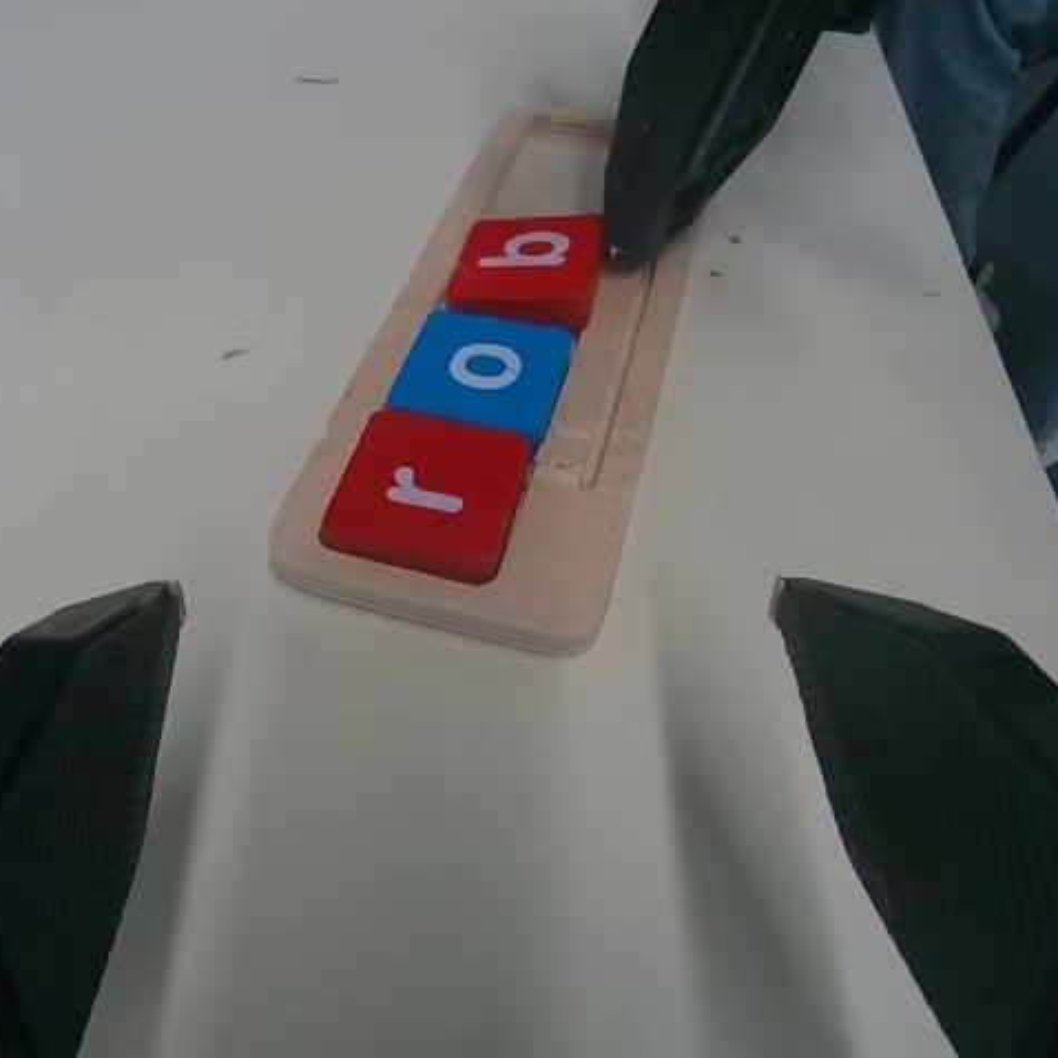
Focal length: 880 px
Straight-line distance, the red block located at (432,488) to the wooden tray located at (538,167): 12.3cm.
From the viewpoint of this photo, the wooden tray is 23.0cm away.
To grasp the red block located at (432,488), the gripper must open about 3.0cm.
